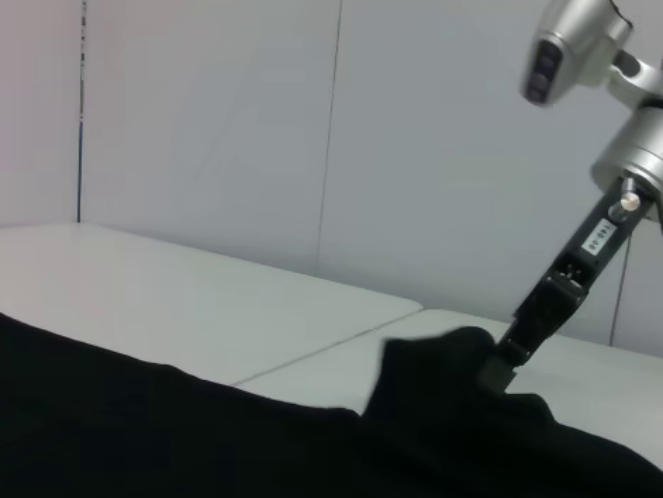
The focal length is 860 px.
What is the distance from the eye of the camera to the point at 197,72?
1.042 metres

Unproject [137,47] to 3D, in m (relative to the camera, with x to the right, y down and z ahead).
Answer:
(-0.238, -0.247, 1.073)

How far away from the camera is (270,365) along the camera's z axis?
0.693 metres

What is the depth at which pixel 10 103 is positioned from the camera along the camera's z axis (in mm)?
1048

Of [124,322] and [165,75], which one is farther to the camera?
[165,75]

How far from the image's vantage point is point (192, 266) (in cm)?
98.9

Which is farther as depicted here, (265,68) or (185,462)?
(265,68)

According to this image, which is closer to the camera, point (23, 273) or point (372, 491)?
point (372, 491)

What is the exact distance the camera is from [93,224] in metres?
1.146

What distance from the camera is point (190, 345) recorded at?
720 millimetres

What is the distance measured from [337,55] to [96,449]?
0.581 m

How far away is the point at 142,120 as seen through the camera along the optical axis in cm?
108.6

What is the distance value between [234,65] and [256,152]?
0.104m

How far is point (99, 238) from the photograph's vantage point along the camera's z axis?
3.530 ft

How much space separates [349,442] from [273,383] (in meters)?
0.134

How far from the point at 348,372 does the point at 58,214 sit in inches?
22.75

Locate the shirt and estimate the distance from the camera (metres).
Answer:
(110,439), 0.523 metres

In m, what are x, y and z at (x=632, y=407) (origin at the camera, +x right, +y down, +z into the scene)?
(0.241, 0.127, 0.682)
